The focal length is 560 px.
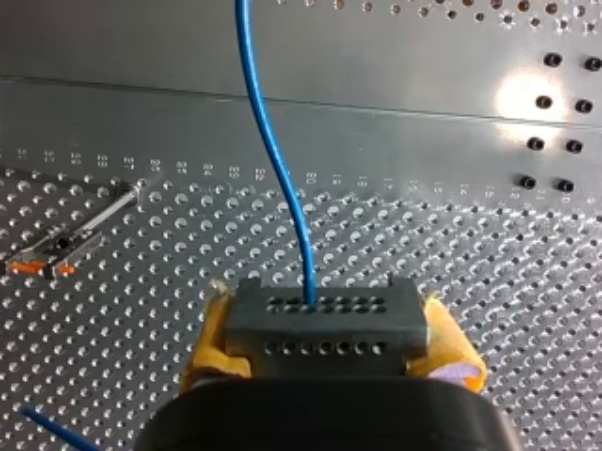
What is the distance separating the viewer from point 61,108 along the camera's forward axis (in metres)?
0.429

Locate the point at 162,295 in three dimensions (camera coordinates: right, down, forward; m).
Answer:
(-0.114, 0.058, 0.470)

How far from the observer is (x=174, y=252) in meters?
0.459

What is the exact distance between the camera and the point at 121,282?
1.535 feet

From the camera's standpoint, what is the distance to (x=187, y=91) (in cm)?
42.4

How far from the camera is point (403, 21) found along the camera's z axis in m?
0.406

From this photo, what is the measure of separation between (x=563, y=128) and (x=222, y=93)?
25.6 centimetres

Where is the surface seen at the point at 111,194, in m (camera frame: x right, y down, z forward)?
(-0.147, -0.024, 0.447)

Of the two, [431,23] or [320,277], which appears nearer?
[431,23]

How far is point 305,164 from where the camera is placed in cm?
43.7

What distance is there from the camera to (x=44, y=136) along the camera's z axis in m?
0.435

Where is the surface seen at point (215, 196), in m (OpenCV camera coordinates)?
(-0.067, -0.023, 0.446)

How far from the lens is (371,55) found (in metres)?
0.413

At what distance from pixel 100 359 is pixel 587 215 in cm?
41.9

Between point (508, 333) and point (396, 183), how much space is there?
165 mm

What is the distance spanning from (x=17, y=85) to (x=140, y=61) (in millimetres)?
92

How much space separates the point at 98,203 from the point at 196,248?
0.083 metres

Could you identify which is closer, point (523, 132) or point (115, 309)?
point (523, 132)

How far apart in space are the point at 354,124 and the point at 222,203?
0.119 m

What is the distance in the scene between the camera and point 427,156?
433mm

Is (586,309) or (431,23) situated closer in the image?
(431,23)
